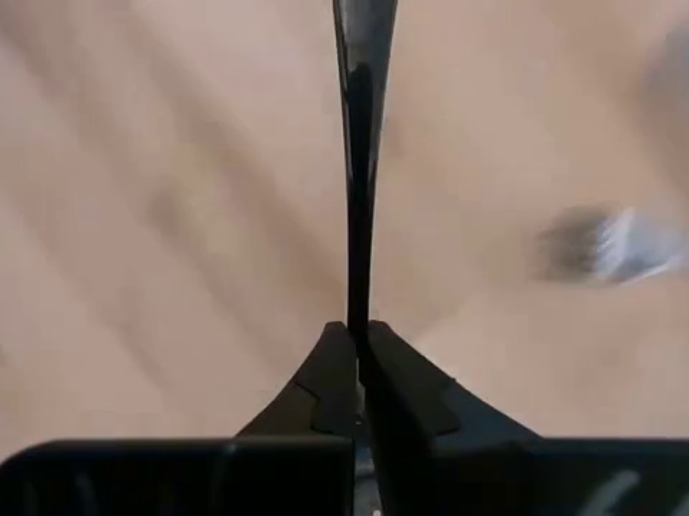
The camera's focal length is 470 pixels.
**Question:** How far off is the point at (518, 376) from whoever took this picture? Tell me briefly.
**Answer:** Estimated at 7.6in.

**Question:** In this picture, how far from the camera is the point at (246, 376)? Tell me briefly.
**Answer:** Looks like 7.6in.

**Question:** Estimate the camera's range to the point at (118, 154). Tell me briefly.
**Answer:** About 7.3in from the camera.

**Question:** i need the depth for the point at (53, 237)
Tell me briefly.
**Answer:** About 7.4in from the camera.

**Question:** Find the distance between the point at (435, 165) and the camera. Answer in a sentence.
**Answer:** I'd estimate 7.3in.

**Question:** What's the z-distance of the point at (216, 109) from the camera? Answer in a sentence.
**Answer:** The depth is 7.2in.

**Question:** How far away from the viewer does the point at (605, 274) sit? Tell me briefly.
**Answer:** Estimated at 7.5in.

